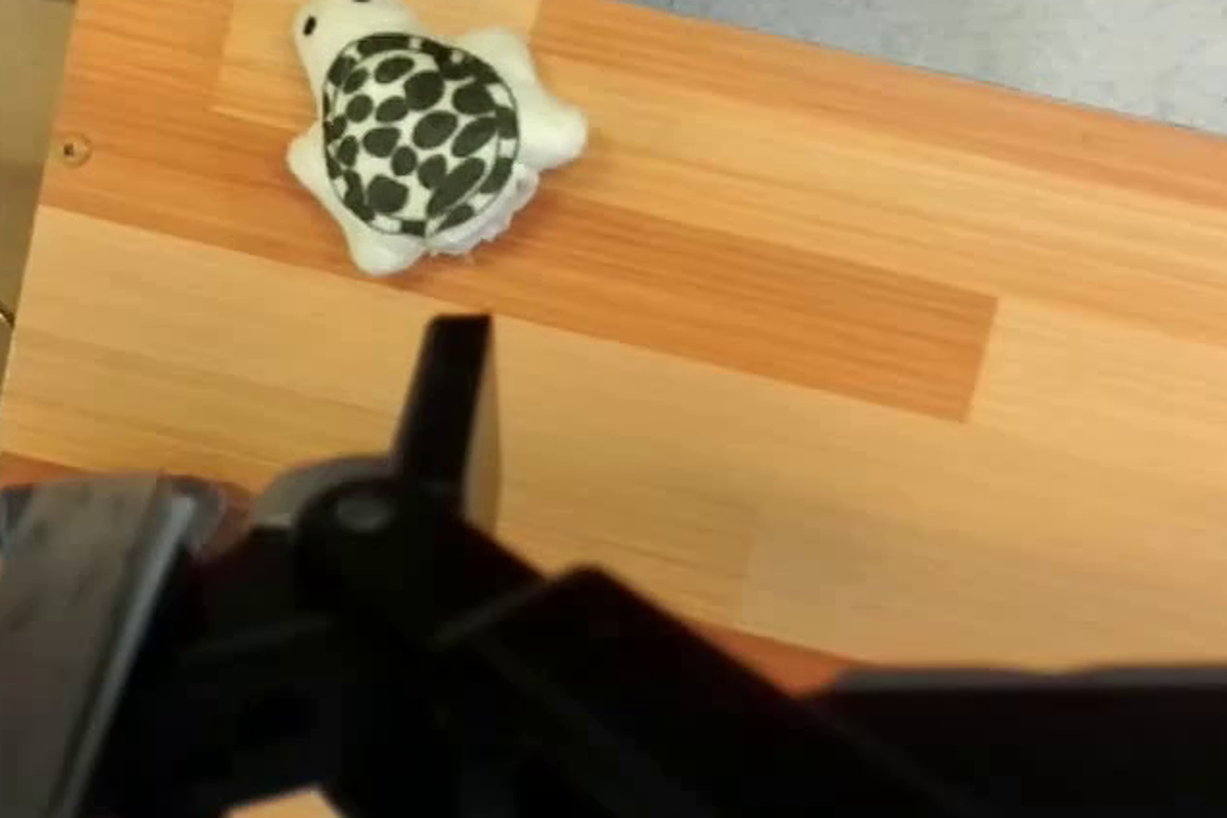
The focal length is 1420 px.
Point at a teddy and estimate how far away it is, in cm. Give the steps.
Location: (421, 134)
Edge pixels: (307, 192), (512, 31)
Size in the image = sqrt((512 - 307)^2 + (192 - 31)^2) = 261 px
True size: about 6.1 cm
Depth = focal length * true size / size in the image = 1420 * 6.1 / 261 = 33.2 cm
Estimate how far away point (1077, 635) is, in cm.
34.4
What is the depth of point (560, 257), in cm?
34.3
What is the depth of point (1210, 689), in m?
0.096
